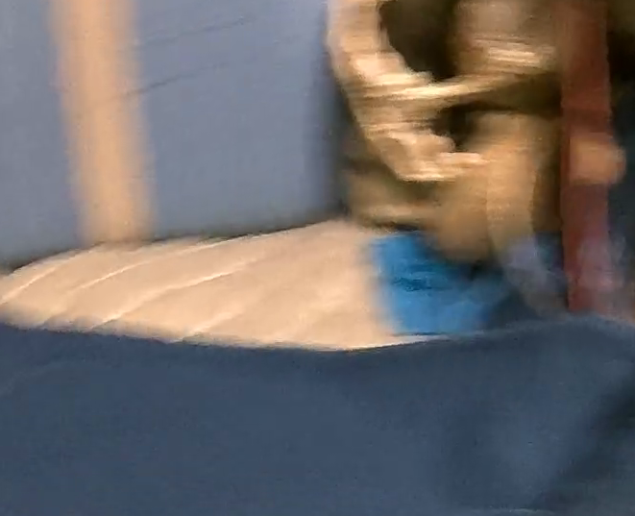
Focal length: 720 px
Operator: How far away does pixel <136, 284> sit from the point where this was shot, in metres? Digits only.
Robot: 0.457
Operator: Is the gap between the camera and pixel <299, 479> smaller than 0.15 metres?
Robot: no
